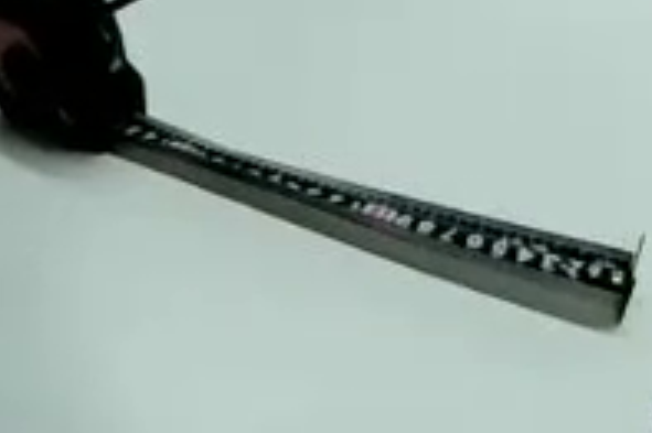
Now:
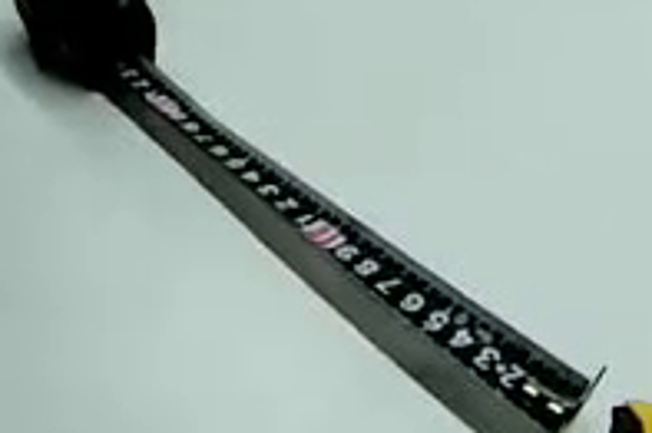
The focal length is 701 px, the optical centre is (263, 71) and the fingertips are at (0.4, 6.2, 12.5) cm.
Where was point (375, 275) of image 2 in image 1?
[436, 231]
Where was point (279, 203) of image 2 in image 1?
[326, 202]
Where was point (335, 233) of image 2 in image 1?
[386, 209]
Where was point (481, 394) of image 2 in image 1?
[558, 289]
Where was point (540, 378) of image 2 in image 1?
[597, 261]
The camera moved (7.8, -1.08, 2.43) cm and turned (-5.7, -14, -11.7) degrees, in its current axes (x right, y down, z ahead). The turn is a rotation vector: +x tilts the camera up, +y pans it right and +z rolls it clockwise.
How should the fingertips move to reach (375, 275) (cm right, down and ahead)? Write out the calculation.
In image 1: (436, 231)
Lens distortion: small
With the camera's turn undone = (436, 231) rotated by (5.7, 14, 11.7) degrees = (593, 222)
Shift in x = 593 − 375 = 218 px
Pixels from centre = 593 − 263 = 330 px
Depth = (focal length × move right − pixels from centre × move ahead) / shift = (701 × 7.8 − 330 × 2.43) / 218 = (5467.8 − 801.9) / 218 = 4665.9 / 218 = 21.4 cm
Right of the camera ≈ 3.6 cm
Down from the camera ≈ 6.5 cm
From the fingertips = (right, down, depth) − fingertips = (3.6, 6.5, 21.4) − (0.4, 6.2, 12.5) = (3.2, 0.3, 8.9) cm
If I closed now, would that point be between the fingertips? no
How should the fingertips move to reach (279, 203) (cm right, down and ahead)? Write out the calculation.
In image 1: (326, 202)
Lens distortion: small
With the camera's turn undone = (326, 202) rotated by (5.7, 14, 11.7) degrees = (480, 164)
Shift in x = 480 − 279 = 201 px
Pixels from centre = 480 − 263 = 217 px
Depth = (focal length × move right − pixels from centre × move ahead) / shift = (701 × 7.8 − 217 × 2.43) / 201 = (5467.8 − 527.31) / 201 = 4940.49 / 201 = 24.6 cm
Right of the camera = (x − centre x) × depth / focal length = (279 − 263) × 24.6 / 701 = 0.6 cm
Down from the camera = (y − centre y) × depth / focal length = (203 − 71) × 24.6 / 701 = 4.6 cm
From the fingertips = (right, down, depth) − fingertips = (0.6, 4.6, 24.6) − (0.4, 6.2, 12.5) = (0.2, -1.6, 12.1) cm
If I closed now, would that point be between the fingertips? no
